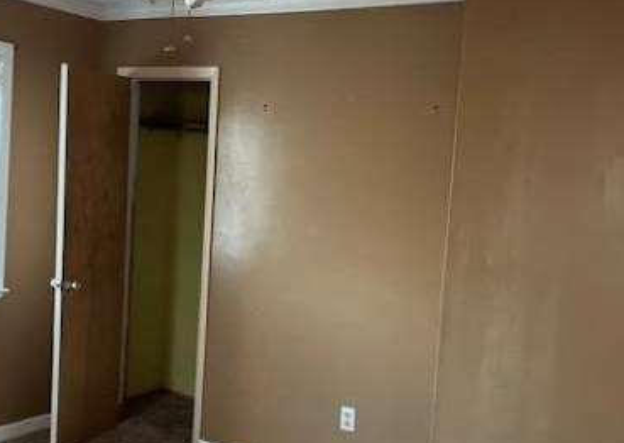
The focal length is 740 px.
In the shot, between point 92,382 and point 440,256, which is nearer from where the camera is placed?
point 440,256

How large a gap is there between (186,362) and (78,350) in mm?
1313

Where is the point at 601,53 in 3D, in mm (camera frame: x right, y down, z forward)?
(993, -580, 2670)

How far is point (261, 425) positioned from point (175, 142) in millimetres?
2083

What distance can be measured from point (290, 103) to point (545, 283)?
1.58m

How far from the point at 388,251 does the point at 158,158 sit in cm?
203

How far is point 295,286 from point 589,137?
1.61 m

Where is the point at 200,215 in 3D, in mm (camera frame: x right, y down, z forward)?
(-761, -39, 4980)

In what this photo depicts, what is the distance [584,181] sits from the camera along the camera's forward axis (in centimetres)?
270

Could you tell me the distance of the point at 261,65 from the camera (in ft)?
12.4

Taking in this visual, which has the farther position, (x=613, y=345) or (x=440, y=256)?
(x=440, y=256)

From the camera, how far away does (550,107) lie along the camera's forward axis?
2.74 metres

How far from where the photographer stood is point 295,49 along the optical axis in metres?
3.70

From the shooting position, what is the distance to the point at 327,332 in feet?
12.0

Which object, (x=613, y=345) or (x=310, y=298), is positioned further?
(x=310, y=298)

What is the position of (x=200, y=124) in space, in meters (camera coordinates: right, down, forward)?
(-0.75, -0.65, 4.94)

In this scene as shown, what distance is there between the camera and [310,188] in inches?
145

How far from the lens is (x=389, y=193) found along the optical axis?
348cm

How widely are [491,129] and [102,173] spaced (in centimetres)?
212

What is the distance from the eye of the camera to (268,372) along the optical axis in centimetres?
382

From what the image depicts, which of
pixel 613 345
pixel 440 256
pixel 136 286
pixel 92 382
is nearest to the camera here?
pixel 613 345

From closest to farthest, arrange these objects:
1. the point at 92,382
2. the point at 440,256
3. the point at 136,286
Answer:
the point at 440,256, the point at 92,382, the point at 136,286

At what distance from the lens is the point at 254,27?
3.80 meters
